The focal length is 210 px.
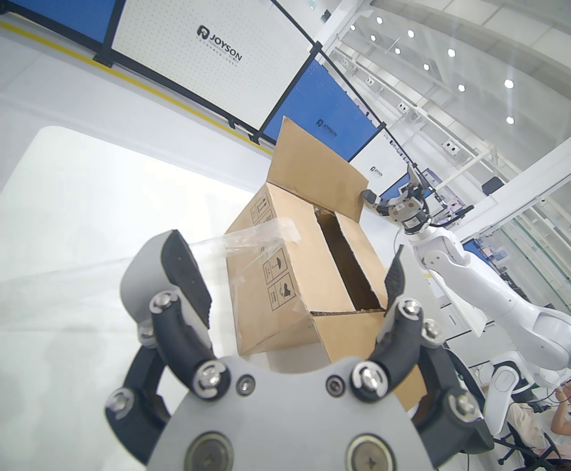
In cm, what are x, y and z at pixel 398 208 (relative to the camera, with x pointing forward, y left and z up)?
(50.2, -25.6, 6.4)

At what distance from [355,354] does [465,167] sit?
665.5 cm

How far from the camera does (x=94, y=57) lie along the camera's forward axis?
4.883ft

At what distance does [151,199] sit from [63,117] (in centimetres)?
132.3

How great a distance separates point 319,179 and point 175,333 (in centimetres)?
40.0

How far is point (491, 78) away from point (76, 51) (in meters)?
6.680

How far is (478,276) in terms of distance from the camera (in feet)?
1.421

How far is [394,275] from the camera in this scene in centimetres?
10.9

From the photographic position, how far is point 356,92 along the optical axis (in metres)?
2.399

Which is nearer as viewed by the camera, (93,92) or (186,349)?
(186,349)

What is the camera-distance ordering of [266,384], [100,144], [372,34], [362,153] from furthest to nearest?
[372,34], [362,153], [100,144], [266,384]

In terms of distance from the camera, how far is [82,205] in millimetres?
299

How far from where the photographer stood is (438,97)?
530.2 cm

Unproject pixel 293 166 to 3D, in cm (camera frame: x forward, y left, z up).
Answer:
(38.5, -0.5, 12.6)

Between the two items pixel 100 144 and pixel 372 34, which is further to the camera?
pixel 372 34

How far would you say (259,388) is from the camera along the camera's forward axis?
5.5 centimetres

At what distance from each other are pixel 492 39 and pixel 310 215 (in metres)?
6.023

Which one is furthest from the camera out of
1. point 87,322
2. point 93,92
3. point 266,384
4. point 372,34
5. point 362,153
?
point 372,34

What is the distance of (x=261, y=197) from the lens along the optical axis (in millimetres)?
360

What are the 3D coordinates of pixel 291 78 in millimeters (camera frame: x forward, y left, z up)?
(2119, -12, 1607)

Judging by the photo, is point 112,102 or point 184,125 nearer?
point 112,102

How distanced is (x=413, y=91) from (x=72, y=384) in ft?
24.781

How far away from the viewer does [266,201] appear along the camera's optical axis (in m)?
0.345
